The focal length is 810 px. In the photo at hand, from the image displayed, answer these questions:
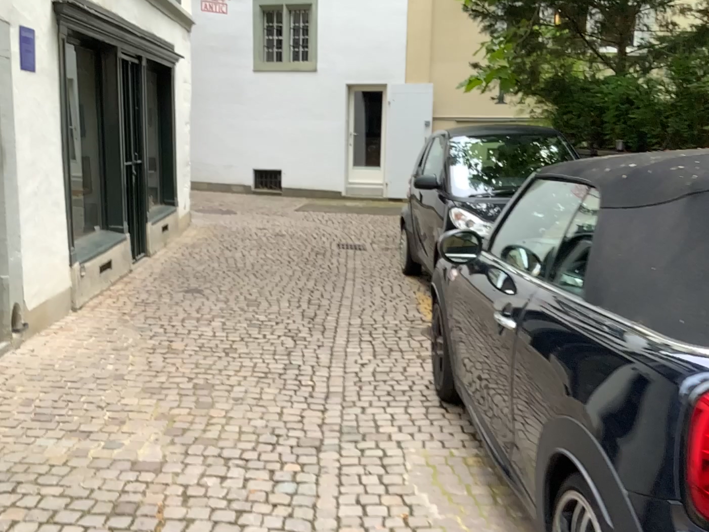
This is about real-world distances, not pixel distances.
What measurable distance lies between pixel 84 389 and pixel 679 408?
11.8ft

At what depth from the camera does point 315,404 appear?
179 inches

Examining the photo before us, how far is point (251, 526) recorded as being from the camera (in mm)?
3099

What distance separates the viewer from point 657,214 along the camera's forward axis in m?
2.32

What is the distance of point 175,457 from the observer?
12.1 ft

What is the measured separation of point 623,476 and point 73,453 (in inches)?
102

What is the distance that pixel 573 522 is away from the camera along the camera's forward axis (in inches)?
90.9

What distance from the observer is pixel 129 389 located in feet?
15.2

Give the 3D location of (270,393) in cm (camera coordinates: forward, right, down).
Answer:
(471, -49, 74)

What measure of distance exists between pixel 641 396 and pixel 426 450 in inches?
83.1

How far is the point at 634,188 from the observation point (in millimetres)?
2485

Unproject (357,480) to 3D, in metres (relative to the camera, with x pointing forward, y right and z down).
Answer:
(3.57, 0.01, 0.94)

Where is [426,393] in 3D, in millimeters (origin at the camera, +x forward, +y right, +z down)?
(4840, 422, 755)

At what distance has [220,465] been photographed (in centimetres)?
365

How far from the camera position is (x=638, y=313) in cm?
219
